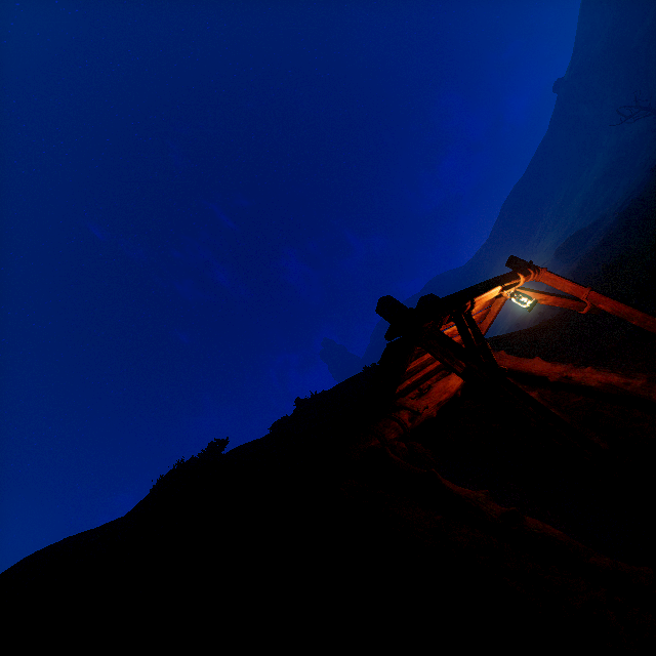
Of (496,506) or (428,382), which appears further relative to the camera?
(428,382)

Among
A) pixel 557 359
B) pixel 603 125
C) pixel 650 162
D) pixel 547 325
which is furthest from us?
pixel 603 125

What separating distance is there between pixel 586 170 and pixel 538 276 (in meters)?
81.5

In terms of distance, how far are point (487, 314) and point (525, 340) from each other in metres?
4.10

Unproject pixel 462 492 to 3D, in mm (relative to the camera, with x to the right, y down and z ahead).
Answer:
(1627, 1986, 3959)

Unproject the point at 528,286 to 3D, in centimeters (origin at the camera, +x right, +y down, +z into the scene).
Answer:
(3387, -702, 5544)

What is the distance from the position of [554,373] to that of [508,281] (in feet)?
9.38

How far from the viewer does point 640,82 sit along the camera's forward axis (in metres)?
47.8

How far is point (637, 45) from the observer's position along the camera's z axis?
47938 mm

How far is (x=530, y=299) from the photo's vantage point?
5.34 metres

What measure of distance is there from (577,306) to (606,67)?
7851 cm

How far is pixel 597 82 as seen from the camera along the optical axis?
59281 mm

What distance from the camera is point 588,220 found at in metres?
52.1

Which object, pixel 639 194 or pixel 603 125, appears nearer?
pixel 639 194

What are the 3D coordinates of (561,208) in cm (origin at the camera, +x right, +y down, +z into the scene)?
(5114, -2619, 7194)

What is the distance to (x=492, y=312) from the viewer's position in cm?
727

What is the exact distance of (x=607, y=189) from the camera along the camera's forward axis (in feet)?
167

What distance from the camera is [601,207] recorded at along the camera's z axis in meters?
50.4

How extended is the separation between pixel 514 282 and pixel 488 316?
1644mm

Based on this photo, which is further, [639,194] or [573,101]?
[573,101]

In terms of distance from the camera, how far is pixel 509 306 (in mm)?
63250

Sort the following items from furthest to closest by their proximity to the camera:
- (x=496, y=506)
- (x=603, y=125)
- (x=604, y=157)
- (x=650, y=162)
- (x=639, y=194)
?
(x=603, y=125), (x=604, y=157), (x=650, y=162), (x=639, y=194), (x=496, y=506)

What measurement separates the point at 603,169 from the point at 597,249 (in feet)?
125
